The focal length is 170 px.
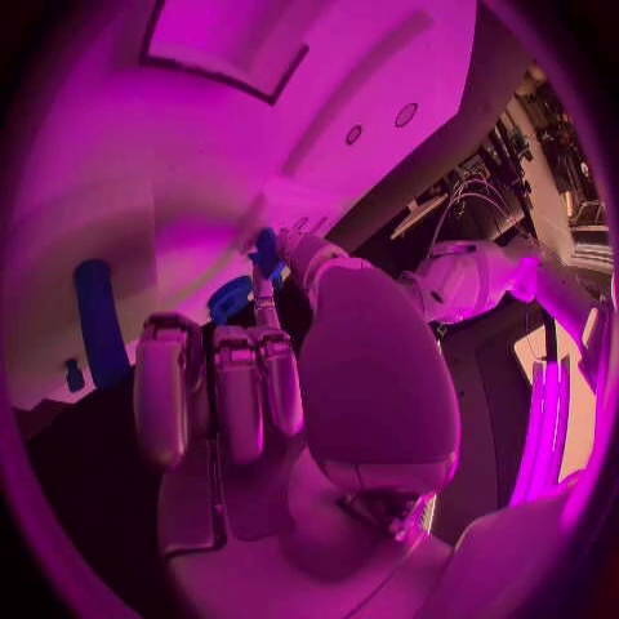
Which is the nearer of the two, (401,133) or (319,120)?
(319,120)

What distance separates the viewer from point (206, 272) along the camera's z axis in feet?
0.443

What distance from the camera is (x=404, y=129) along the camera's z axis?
0.101 meters

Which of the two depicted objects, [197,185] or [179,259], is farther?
[179,259]

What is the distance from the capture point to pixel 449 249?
21.0 centimetres

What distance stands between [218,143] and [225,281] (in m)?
0.137

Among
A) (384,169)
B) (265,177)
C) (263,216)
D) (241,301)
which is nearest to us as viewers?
(265,177)

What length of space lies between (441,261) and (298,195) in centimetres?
22.1

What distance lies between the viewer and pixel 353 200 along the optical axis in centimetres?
19.1

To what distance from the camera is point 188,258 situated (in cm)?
10.2

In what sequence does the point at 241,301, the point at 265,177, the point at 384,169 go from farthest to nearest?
the point at 241,301, the point at 384,169, the point at 265,177

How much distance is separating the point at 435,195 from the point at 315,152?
1662mm

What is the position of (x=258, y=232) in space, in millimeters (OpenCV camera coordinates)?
(-36, -47, 128)

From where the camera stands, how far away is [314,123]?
72 mm

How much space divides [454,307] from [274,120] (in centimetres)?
26.7

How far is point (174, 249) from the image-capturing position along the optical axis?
85mm

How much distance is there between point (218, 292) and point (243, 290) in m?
0.030

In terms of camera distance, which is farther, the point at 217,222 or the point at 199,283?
the point at 199,283

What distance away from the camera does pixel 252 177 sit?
8.4 cm

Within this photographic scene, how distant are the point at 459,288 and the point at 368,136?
0.201 m

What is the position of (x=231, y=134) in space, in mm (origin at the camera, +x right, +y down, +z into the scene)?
(-31, -58, 55)

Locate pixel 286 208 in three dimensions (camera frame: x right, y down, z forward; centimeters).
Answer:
(-1.4, -6.3, 12.7)

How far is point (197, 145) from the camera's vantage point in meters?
0.049
